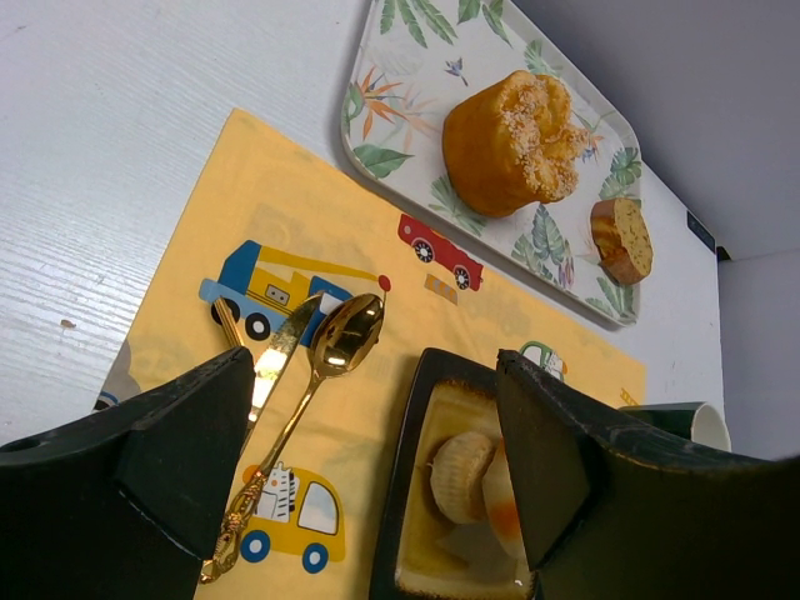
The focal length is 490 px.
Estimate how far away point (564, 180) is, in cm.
43.1
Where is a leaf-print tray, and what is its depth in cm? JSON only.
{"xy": [429, 53], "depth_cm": 47.1}
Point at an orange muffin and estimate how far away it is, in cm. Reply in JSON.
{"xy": [513, 144], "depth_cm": 39.2}
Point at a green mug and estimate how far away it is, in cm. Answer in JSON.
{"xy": [695, 421], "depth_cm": 44.0}
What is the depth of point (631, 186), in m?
0.671
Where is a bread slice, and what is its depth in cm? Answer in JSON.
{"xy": [620, 234], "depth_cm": 57.9}
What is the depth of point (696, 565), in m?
0.057
